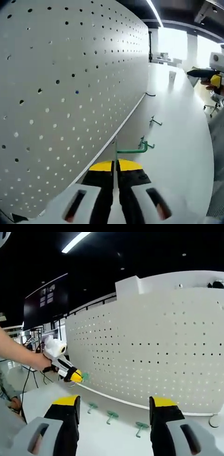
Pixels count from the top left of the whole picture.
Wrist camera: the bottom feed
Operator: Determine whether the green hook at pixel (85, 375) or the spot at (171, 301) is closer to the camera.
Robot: the spot at (171, 301)
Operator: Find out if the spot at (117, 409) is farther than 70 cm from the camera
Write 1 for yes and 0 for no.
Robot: 0
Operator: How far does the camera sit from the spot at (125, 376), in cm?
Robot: approximately 34.7 cm
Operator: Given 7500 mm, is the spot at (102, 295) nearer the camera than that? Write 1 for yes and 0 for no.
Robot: 1
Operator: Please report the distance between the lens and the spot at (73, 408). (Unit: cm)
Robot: approximately 7.6 cm
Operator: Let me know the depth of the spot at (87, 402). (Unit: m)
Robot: approximately 0.384 m
